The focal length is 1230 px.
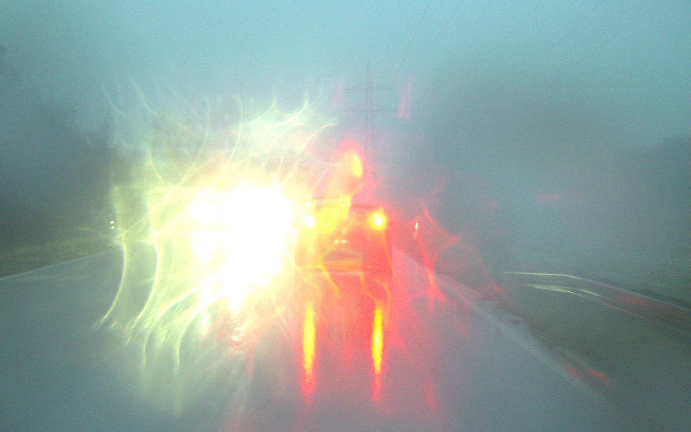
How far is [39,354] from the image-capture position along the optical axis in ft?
37.1

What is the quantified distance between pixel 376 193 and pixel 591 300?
6.55 metres

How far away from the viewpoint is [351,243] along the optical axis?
20.0m

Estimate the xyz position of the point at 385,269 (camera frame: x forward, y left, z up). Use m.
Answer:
(20.07, -0.69, -0.93)

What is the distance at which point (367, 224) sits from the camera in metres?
20.0

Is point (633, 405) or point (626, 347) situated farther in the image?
point (626, 347)

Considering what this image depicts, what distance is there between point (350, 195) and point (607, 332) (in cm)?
835

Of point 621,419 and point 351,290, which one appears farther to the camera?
point 351,290

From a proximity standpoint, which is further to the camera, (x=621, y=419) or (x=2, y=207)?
(x=2, y=207)

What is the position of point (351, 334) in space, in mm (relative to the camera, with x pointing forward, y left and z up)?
(19947, -136, -1984)

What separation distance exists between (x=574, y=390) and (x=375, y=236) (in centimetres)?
1031

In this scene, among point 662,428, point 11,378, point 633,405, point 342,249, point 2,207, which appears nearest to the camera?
point 662,428

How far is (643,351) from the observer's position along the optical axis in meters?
11.4

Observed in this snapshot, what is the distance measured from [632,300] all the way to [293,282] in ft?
27.0

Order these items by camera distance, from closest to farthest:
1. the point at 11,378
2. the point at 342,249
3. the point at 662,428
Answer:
the point at 662,428, the point at 11,378, the point at 342,249

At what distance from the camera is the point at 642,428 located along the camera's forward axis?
8.24 metres

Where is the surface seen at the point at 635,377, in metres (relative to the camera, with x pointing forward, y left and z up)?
(10.25, -2.43, -1.37)

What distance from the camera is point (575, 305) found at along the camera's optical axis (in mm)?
14895

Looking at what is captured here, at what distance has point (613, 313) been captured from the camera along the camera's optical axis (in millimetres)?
12815

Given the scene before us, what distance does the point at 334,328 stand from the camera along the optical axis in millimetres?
19945

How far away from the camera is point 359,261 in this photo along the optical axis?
1999 centimetres

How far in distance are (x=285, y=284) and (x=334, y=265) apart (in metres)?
0.85

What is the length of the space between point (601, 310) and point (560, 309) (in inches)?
84.8
